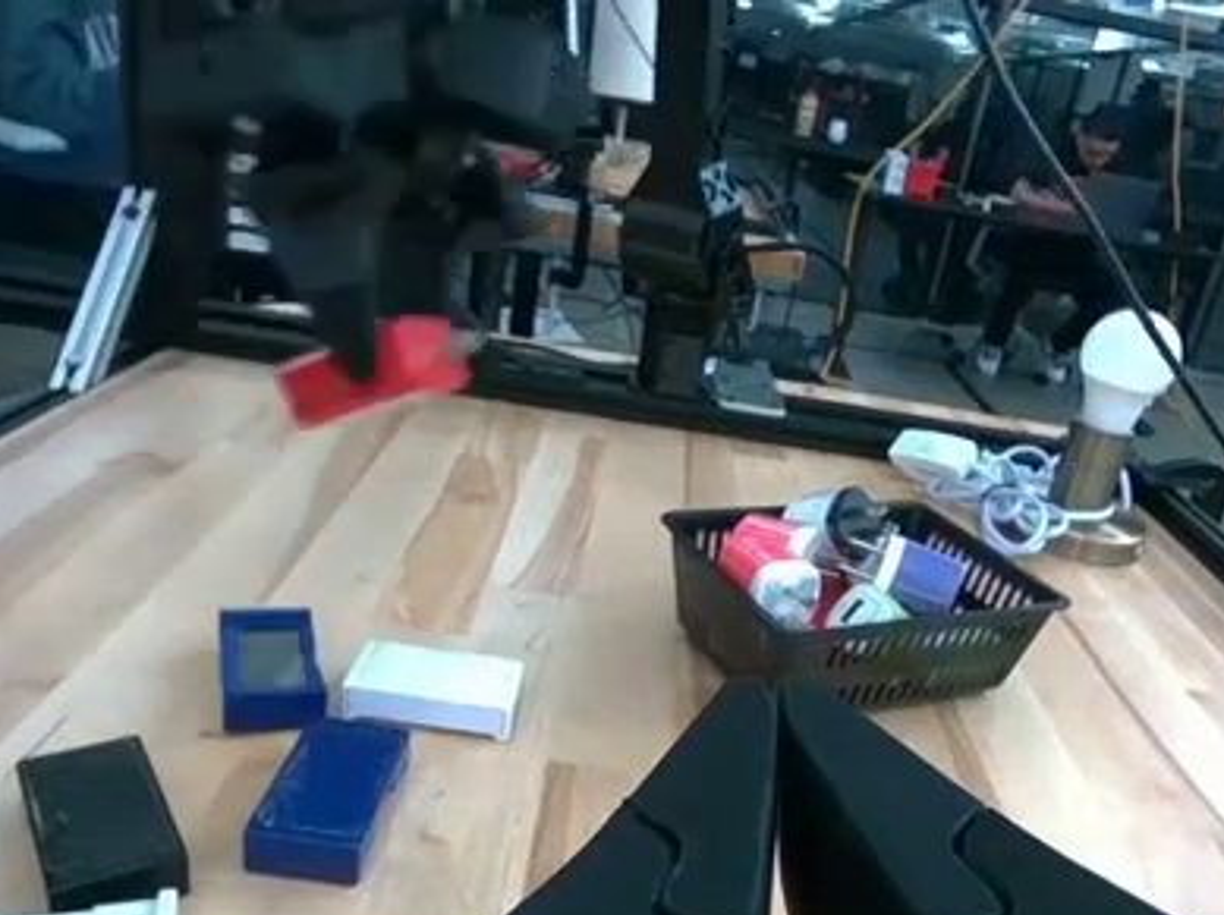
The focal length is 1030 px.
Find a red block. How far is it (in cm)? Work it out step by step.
Location: (426, 366)
Edge pixels: (283, 390), (454, 348)
Span in pixels = √((454 - 283)² + (390 - 348)²) = 176 px
Physical span ≈ 6.6 cm
Distance from the camera = focal length · physical span / span in pixels = 1030 · 6.6 / 176 = 38.6 cm
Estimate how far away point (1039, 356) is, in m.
4.504
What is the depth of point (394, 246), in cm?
42.0
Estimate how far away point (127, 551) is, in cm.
46.0
